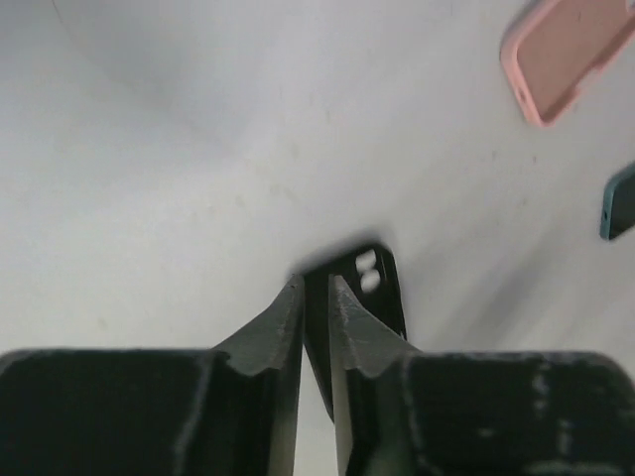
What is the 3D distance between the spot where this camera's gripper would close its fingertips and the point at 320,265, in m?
0.096

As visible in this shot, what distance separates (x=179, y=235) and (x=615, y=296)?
1.639 ft

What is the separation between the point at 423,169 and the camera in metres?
0.253

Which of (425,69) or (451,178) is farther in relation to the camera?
(451,178)

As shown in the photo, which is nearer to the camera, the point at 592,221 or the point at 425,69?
the point at 425,69

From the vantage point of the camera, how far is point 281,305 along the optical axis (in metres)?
0.113

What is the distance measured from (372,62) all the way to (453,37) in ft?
0.185

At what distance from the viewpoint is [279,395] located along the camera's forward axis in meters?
0.067

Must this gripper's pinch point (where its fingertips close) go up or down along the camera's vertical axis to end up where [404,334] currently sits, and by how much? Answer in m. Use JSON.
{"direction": "down", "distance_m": 0.057}

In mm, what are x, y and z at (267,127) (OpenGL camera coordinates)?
(-26, 56, -198)

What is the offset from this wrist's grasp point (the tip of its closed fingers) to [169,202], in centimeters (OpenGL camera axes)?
(-7.1, 3.5, -4.2)

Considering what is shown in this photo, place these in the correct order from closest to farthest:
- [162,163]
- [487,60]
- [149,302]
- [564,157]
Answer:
[162,163]
[149,302]
[487,60]
[564,157]

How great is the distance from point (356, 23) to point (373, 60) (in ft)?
0.069

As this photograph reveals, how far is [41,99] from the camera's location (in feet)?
0.507

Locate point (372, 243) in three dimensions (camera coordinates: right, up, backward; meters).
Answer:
(0.036, -0.004, -0.258)

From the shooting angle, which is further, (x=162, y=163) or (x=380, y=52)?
(x=380, y=52)

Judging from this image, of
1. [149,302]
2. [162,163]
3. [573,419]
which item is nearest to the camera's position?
[573,419]

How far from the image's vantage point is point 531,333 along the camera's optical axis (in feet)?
1.306

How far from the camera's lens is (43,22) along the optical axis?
0.146 m

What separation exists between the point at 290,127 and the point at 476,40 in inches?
5.08

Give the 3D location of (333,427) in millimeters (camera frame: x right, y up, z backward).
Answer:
(13, -156, -314)

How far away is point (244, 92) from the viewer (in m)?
0.187

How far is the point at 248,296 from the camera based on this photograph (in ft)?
0.763

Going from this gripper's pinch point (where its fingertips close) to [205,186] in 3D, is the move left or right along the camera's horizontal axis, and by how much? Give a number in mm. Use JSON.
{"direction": "left", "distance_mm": 55}

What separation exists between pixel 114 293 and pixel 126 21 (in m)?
0.125

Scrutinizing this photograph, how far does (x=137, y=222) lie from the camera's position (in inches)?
7.42

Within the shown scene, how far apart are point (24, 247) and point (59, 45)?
87 mm
